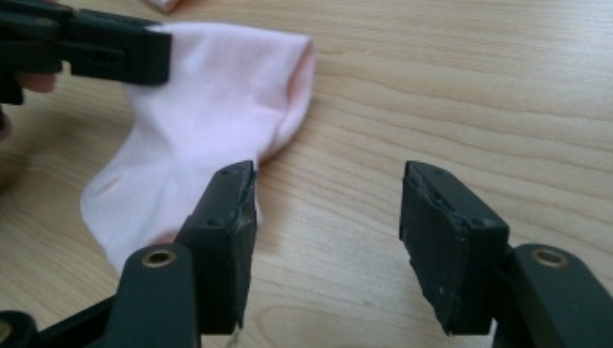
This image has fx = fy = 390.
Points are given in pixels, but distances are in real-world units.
How far is it from the point at (x=248, y=122) over to the point at (x=375, y=268)?
8.3 cm
How far is it from the point at (x=376, y=314) over to the point at (x=268, y=163)?
7.8 cm
How far is it from the point at (x=269, y=240) over to the point at (x=432, y=22)?
13.4 cm
the depth at the point at (x=269, y=240)?
14.9 cm
What's the z-distance of the point at (x=268, y=163) from the camera?
17.0 cm
Which one is more distant from the lens: the point at (x=376, y=314) or the point at (x=432, y=22)?
the point at (x=432, y=22)
Camera-to-point at (x=375, y=268) range?
13.3 cm
